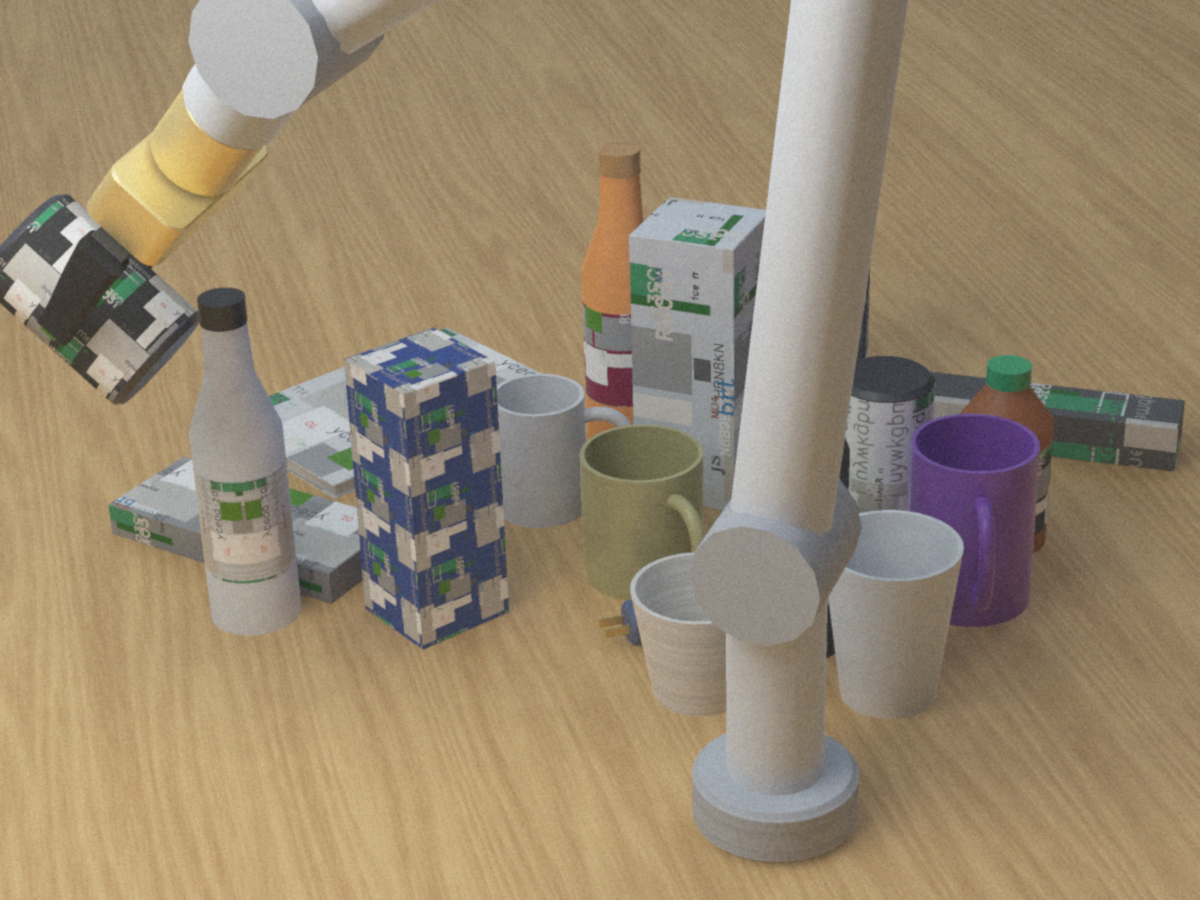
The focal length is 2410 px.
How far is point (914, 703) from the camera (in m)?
1.479
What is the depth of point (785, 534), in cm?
126.7
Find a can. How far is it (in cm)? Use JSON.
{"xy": [119, 319], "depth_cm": 138.2}
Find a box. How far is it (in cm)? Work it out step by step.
Position in the image: (428, 485)
Edge pixels: (417, 333), (444, 640)
Apparent size = √((444 - 417)² + (640 - 333)²) = 308 px
Actual size ≈ 20.1 cm
Distance from the camera = focal length · actual size / apparent size = 2410 · 20.1 / 308 = 157.3 cm
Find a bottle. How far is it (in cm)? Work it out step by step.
Position in the image: (241, 479)
Edge pixels: (220, 287), (258, 634)
Apparent size = √((258 - 220)² + (634 - 287)²) = 349 px
Actual size ≈ 23.6 cm
Distance from the camera = focal length · actual size / apparent size = 2410 · 23.6 / 349 = 163.0 cm
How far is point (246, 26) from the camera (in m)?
1.201
